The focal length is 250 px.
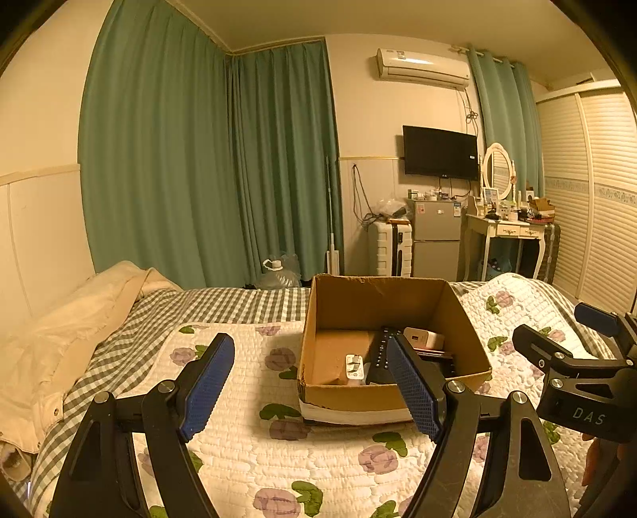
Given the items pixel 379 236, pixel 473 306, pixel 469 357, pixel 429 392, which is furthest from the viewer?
pixel 379 236

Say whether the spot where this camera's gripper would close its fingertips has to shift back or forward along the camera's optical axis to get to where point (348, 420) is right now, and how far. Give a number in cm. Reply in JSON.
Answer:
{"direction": "forward", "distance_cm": 11.6}

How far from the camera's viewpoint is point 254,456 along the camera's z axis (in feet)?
0.73

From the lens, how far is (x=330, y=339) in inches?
15.81

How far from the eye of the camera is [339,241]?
2227 mm

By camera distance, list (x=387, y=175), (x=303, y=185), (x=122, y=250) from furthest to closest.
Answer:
1. (x=303, y=185)
2. (x=387, y=175)
3. (x=122, y=250)

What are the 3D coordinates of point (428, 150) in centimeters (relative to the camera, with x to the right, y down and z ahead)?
(103.9, -106.2, 174.3)

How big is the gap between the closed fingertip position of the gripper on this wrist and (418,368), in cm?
6.3

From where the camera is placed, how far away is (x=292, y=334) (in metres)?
0.42

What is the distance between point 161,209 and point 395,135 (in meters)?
1.93

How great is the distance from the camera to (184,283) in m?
1.36

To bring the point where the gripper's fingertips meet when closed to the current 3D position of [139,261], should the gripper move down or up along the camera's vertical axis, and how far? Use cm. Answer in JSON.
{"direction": "up", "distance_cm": 9.6}

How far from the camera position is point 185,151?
4.273 feet

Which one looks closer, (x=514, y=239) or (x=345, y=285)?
(x=345, y=285)

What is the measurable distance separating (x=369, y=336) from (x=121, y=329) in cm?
52.5

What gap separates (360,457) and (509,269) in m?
2.26

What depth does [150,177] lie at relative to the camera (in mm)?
1045

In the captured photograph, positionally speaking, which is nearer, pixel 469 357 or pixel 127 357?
pixel 469 357

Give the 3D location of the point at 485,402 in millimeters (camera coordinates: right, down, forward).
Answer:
(66, 48, 64)

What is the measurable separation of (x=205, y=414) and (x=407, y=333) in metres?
0.34

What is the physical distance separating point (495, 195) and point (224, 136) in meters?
2.51

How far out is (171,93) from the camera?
1047 millimetres

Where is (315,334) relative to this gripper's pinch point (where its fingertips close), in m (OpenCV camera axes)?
(0.013, 0.070, 0.282)

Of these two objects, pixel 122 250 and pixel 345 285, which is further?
pixel 122 250

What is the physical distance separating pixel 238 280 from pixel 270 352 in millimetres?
1870

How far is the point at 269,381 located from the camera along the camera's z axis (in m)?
0.34

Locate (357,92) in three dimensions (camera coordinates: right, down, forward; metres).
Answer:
(0.444, -1.638, 1.746)
